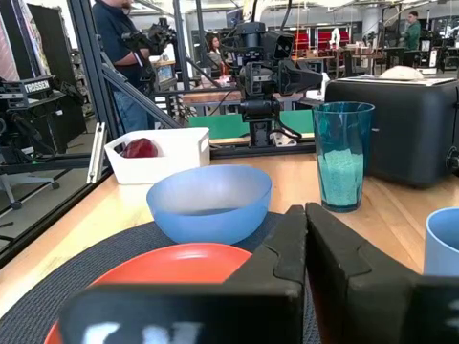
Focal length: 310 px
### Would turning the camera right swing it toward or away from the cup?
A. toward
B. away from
A. toward

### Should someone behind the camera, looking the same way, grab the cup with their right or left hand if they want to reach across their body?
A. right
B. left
B. left

